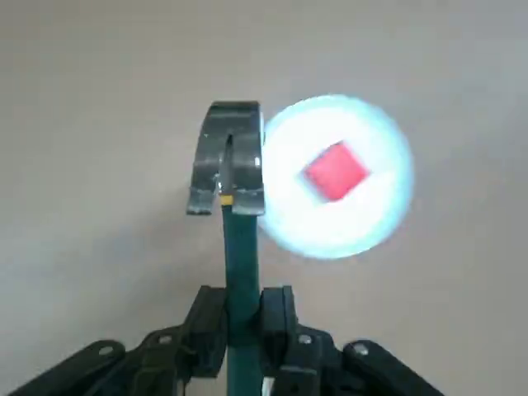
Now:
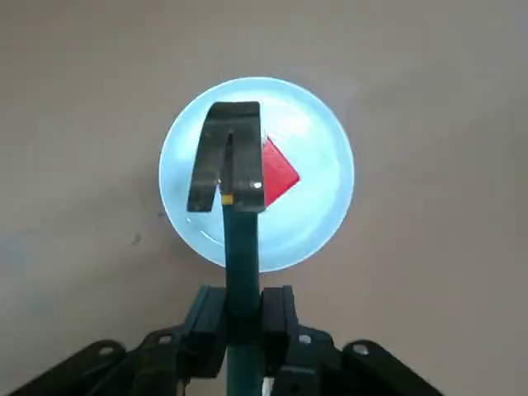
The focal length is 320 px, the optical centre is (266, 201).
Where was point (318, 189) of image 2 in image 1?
[386, 182]
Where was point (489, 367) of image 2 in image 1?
out of view
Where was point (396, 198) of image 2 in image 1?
[451, 190]
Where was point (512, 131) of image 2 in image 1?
out of view
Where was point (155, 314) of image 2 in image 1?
hidden
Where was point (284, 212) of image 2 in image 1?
[358, 202]
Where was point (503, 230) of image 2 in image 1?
out of view
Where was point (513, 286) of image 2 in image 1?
out of view
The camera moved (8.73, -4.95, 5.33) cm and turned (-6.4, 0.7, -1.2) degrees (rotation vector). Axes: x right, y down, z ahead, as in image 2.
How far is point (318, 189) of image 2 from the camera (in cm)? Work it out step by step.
In image 1: (386, 182)
Lens distortion: small
With the camera's turn undone = (386, 182) rotated by (6.4, -0.7, 1.2) degrees = (384, 148)
Disparity in x = 384 - 318 = 66 px
Pixels from centre = 384 - 266 = 118 px
Depth = (focal length * move right - pixels from centre * move ahead) / disparity = (320 * 8.73 - 118 * 5.33) / 66 = (2793.6 - 628.94) / 66 = 2164.66 / 66 = 32.8 cm
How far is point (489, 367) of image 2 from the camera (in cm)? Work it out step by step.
In image 1: out of view, so can't triangulate
Estimated depth: about 37.4 cm
